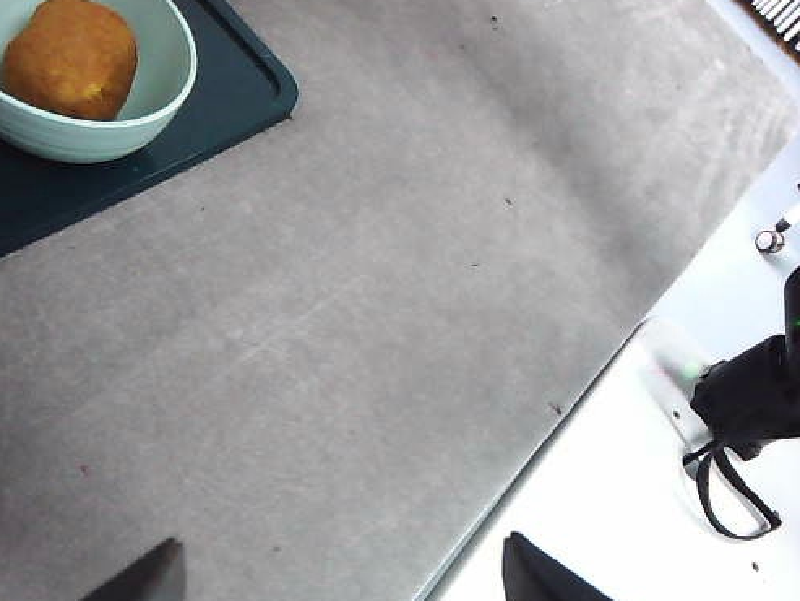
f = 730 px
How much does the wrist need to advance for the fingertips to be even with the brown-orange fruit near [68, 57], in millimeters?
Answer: About 276 millimeters.
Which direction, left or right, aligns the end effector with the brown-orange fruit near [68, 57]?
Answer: Left.
